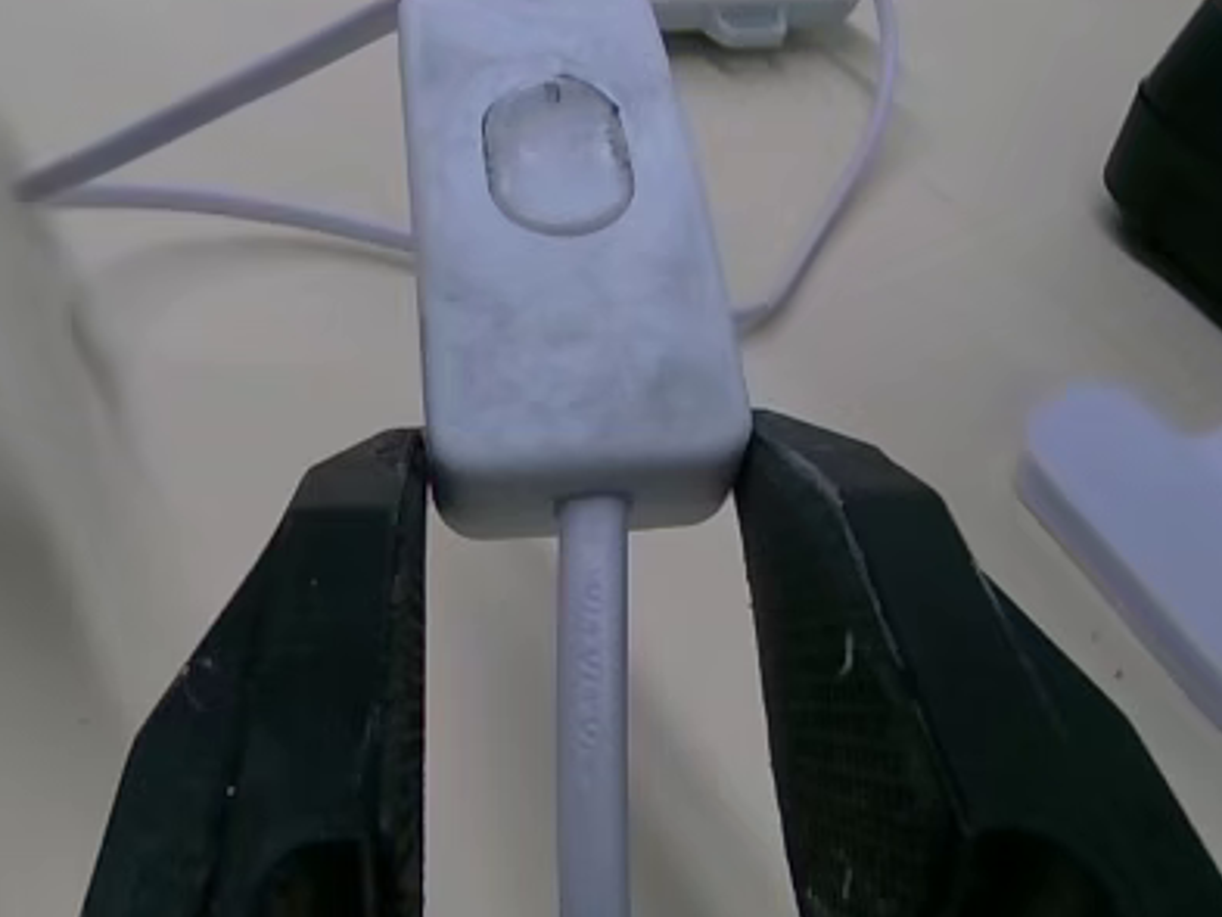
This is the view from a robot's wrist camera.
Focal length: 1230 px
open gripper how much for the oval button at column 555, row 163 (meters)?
0.012 m
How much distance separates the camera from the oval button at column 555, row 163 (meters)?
0.105 m
